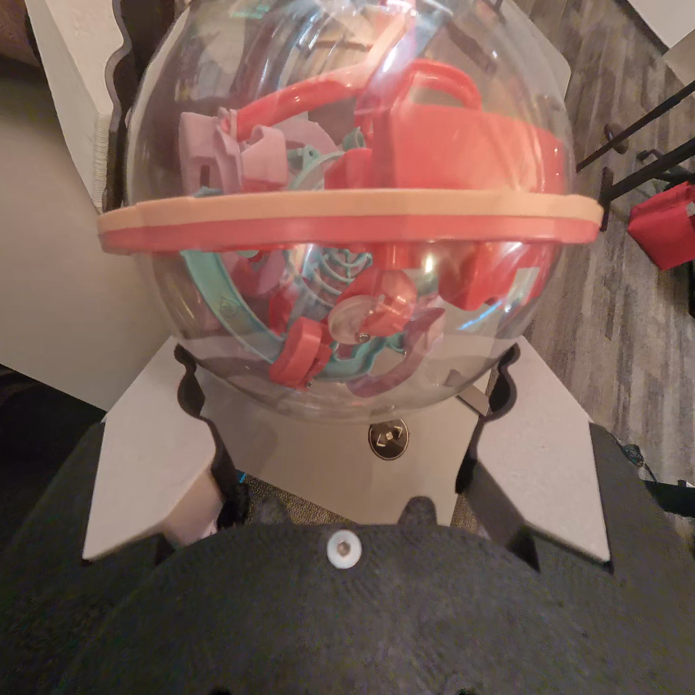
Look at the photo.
### From where this photo was taken, how far away is the surface at column 374, row 108 in feet? Tell me briefly.
The camera sees the surface at column 374, row 108 at a depth of 0.2 ft.

### Where along the depth axis is the surface at column 598, row 171, counting from the camera in feet? Tell me briefly.
The z-distance from the camera to the surface at column 598, row 171 is 6.5 ft.

### Please estimate how far the surface at column 374, row 108 lies from the surface at column 533, row 15. (Unit: feet) Tell me briefly.
The surface at column 374, row 108 and the surface at column 533, row 15 are 11.0 ft apart.

